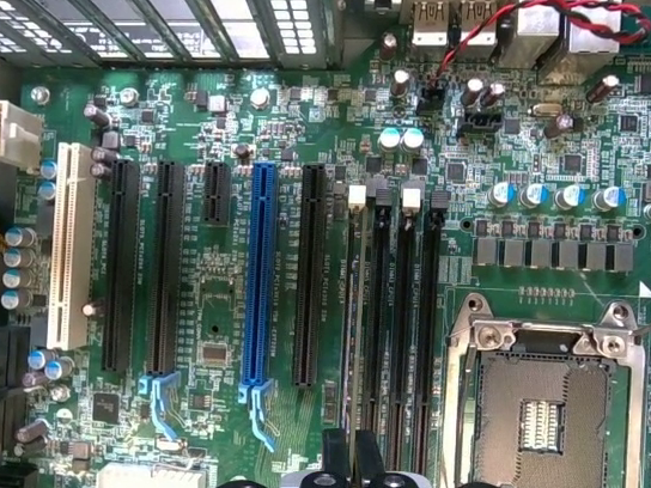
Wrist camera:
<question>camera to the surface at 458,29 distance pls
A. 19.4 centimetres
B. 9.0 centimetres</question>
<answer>A.</answer>
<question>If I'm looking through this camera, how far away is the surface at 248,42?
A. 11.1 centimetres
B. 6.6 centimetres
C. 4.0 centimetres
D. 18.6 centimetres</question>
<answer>D.</answer>
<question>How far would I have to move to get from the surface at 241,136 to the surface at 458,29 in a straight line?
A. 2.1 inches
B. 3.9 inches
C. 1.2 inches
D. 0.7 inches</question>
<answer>B.</answer>
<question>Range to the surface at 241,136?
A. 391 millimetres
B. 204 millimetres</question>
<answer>B.</answer>
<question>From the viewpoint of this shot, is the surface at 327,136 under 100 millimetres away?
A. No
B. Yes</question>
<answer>A.</answer>
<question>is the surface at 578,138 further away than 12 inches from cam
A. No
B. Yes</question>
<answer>A.</answer>
